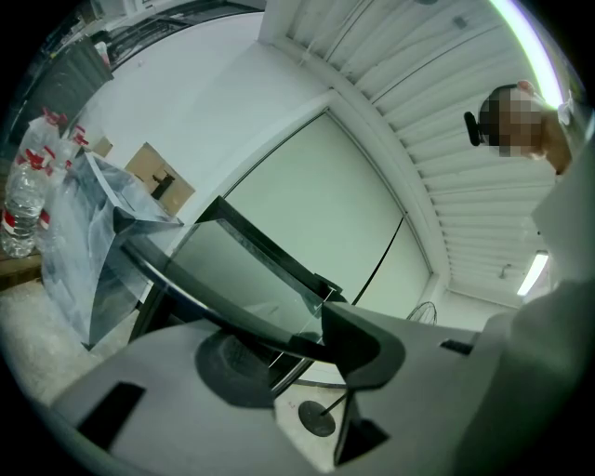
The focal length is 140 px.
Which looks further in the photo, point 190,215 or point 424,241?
point 424,241

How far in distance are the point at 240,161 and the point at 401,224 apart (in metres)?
2.06

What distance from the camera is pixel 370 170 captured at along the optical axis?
1.49 metres

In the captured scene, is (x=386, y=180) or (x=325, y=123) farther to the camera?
(x=386, y=180)

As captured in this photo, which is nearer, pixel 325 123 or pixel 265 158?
pixel 265 158

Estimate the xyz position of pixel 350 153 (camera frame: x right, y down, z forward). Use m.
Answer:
(0.598, -0.914, 1.389)

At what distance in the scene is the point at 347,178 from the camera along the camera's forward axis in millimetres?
1369

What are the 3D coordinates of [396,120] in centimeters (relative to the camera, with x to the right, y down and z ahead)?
(111.5, -129.8, 111.3)

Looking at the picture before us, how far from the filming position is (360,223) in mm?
1435

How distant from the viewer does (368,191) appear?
1.48 m

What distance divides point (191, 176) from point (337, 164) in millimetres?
1297

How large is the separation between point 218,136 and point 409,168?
2052 millimetres

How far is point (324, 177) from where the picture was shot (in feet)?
4.20

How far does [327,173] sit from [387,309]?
1.98 meters

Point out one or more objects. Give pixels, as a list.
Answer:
- shelf (251, 270)

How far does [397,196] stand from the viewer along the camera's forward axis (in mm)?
1624

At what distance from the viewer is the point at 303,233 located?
4.006 feet

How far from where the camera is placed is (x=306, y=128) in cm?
120.6
